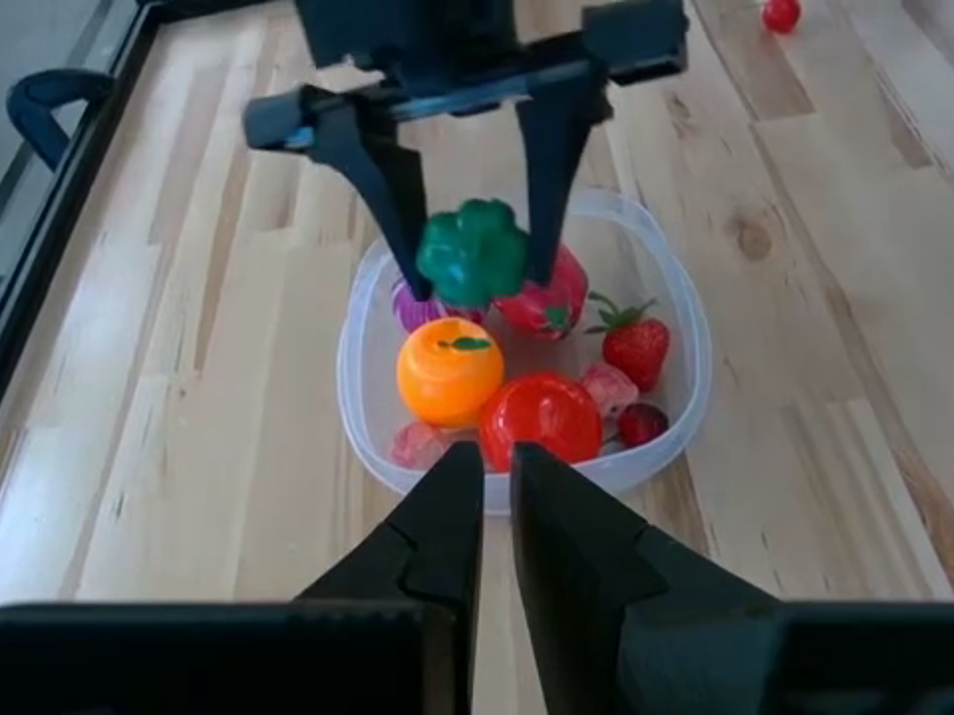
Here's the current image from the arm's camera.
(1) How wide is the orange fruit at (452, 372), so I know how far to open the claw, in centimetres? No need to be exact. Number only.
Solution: 5
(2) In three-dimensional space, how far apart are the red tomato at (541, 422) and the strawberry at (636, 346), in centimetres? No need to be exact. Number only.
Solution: 6
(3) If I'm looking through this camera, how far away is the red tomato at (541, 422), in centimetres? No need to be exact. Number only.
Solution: 28
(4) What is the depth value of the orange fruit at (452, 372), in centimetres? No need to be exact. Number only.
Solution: 29
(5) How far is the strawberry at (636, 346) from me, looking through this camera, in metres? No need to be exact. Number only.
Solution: 0.30
